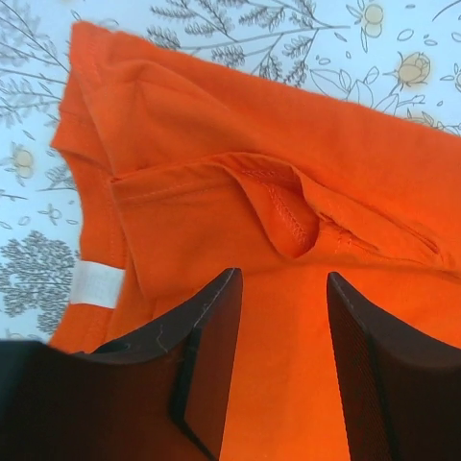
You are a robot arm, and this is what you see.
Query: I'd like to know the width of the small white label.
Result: 1.1 inches.
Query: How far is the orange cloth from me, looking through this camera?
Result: 8.2 inches.
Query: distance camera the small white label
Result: 8.7 inches.
